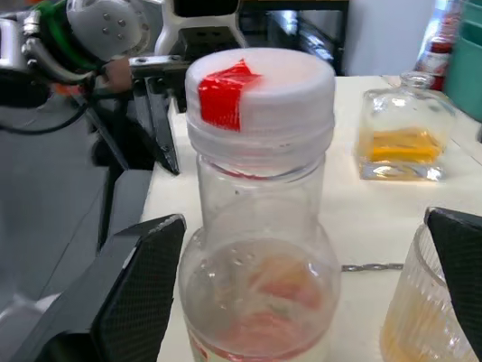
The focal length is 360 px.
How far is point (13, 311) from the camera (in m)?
0.366
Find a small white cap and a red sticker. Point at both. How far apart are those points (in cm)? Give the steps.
Small white cap: pixel (285, 108), depth ≈ 7.5 cm
Red sticker: pixel (221, 87), depth ≈ 7.6 cm
Difference across the image ≈ 1.5 cm
Depth difference = 7.6 - 7.5 = 0.1 cm
Distance = √(difference across the image² + depth difference²) = √(1.5² + 0.1²) = 1.5 cm
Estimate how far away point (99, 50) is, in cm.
29.5
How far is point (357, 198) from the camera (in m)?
0.375
